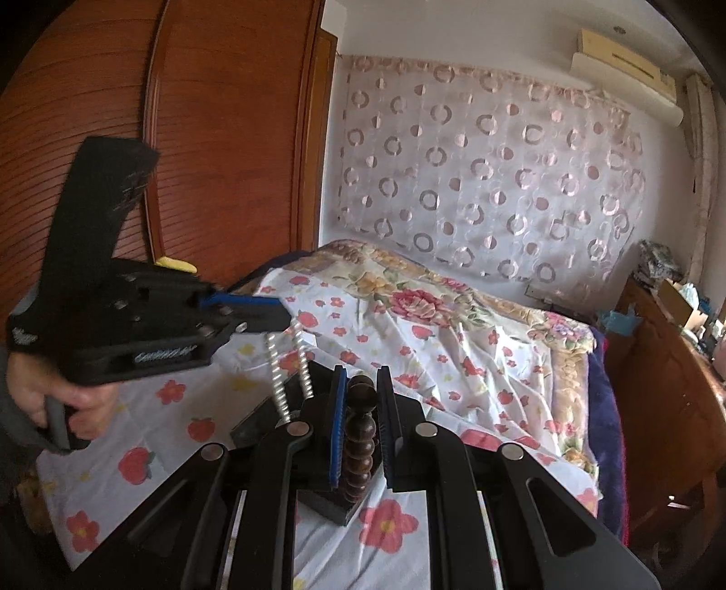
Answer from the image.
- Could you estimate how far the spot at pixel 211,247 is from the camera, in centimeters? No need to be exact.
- about 91 centimeters
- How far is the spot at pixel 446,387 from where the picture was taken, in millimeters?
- about 708 millimeters
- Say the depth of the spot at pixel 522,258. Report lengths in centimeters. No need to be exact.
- about 170 centimeters
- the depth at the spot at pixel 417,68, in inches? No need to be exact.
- about 55 inches
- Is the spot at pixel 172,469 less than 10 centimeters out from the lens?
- no
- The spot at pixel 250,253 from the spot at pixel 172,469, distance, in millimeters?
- about 1016 millimeters
